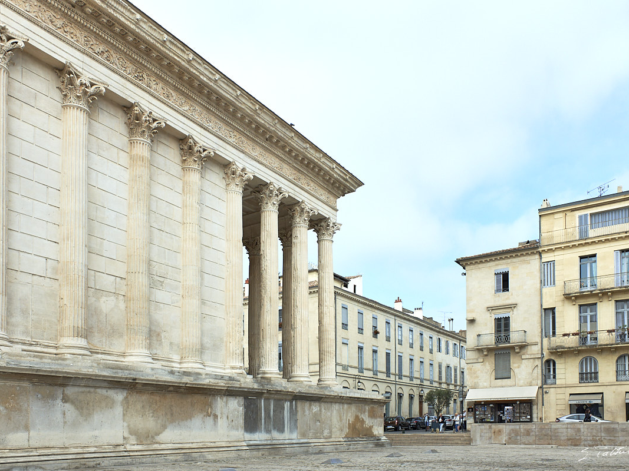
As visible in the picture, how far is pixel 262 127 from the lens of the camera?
2563 centimetres

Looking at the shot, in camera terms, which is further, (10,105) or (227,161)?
(227,161)

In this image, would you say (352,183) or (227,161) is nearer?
(227,161)

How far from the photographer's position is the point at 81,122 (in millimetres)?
18392

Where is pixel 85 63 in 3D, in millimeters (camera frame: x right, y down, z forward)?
(-5964, -4469, 18751)

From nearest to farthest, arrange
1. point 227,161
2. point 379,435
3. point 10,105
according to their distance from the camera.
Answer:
1. point 10,105
2. point 227,161
3. point 379,435

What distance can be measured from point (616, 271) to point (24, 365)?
38564 millimetres

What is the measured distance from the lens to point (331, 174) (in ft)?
99.8

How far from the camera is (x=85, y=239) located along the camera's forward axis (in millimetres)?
17813

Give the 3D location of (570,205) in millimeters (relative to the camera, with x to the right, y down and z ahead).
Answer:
(16823, -1958, 47327)

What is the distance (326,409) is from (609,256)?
26.2 m

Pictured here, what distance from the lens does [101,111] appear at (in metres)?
19.7

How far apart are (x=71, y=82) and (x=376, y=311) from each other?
1913 inches

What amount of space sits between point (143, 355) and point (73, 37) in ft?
27.6

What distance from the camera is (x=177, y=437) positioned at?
1893 centimetres

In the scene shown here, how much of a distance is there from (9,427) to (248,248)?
56.9 ft

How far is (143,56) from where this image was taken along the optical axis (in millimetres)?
20670

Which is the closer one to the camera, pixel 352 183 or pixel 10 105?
pixel 10 105

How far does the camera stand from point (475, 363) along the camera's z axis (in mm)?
48938

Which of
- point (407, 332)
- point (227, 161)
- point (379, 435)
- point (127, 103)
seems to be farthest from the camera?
point (407, 332)

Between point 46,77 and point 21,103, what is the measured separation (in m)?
1.14

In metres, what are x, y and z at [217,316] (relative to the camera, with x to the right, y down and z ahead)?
(-3.11, 2.61, 23.17)

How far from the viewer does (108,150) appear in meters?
19.7
